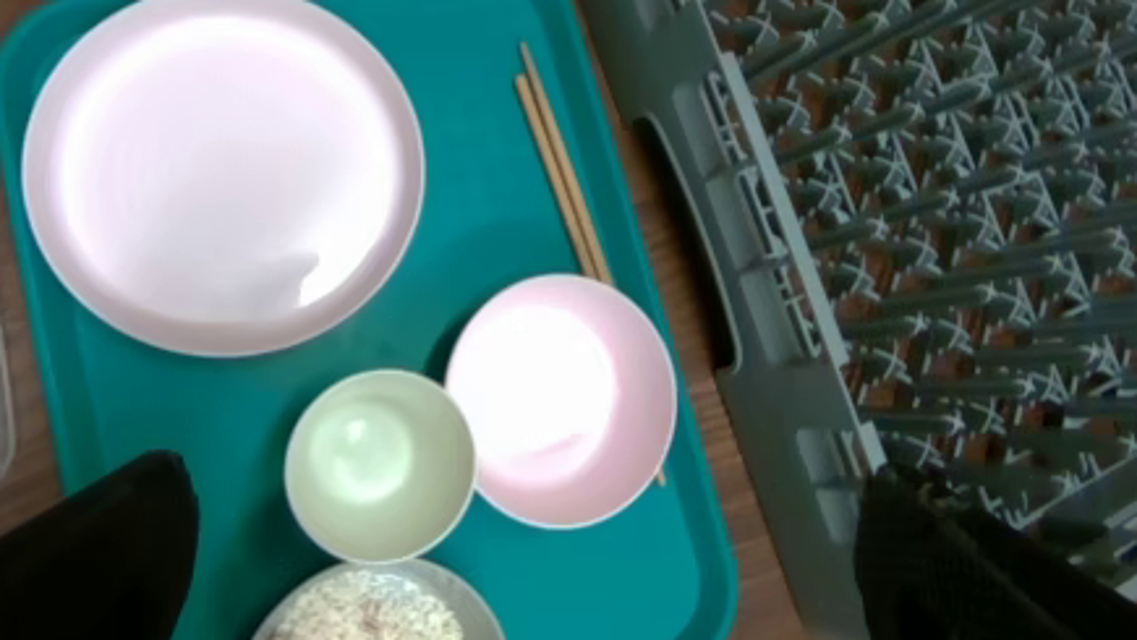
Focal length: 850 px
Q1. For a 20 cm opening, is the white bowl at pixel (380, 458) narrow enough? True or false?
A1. true

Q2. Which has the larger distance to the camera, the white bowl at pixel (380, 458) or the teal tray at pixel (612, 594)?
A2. Looks like the teal tray.

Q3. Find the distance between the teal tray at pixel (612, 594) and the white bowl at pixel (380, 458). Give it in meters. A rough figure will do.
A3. Roughly 0.17 m in a straight line.

